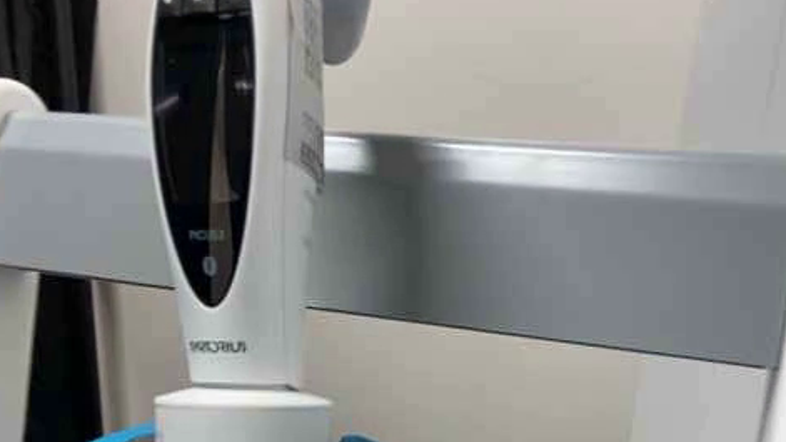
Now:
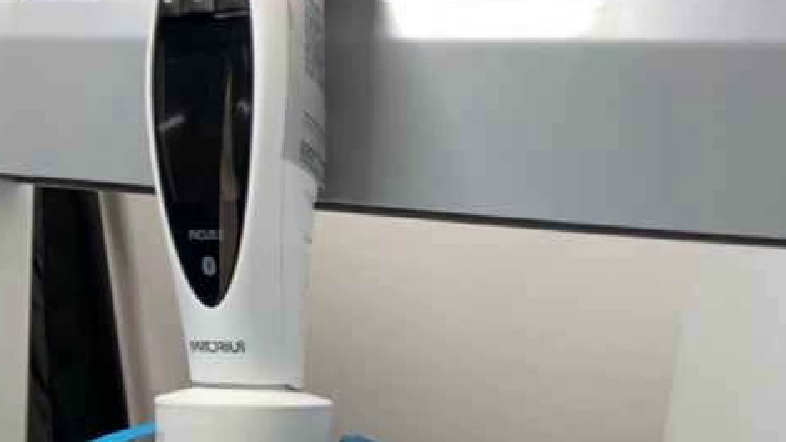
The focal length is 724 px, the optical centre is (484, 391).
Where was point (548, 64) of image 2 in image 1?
[491, 202]
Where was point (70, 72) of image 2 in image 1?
[81, 183]
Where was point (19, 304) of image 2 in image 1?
[19, 378]
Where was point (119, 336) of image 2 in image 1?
[99, 382]
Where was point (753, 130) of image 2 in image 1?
[656, 266]
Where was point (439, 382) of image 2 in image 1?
[414, 435]
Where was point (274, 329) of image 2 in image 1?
moved
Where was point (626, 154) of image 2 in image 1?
[554, 279]
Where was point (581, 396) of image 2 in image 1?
out of view
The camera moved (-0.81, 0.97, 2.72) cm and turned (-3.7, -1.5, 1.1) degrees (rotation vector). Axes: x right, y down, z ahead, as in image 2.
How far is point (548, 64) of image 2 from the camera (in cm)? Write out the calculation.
Match in image 1: (491, 202)
Lens distortion: small
Without the rotation = (491, 202) rotated by (3.7, 1.5, -1.1) degrees = (506, 151)
Shift in y = 151 - 64 = 87 px
Pixels from centre = 151 - 391 = -240 px
Depth = (focal length * move down - pixels from centre * move ahead) / shift = (724 * 0.97 - (-240) * 2.72) / 87 = (702.28 - (-652.8)) / 87 = 1355.08 / 87 = 15.6 cm
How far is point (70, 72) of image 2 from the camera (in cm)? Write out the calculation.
Match in image 1: (81, 183)
Lens distortion: too large to triangulate
Depth ~ 19.9 cm
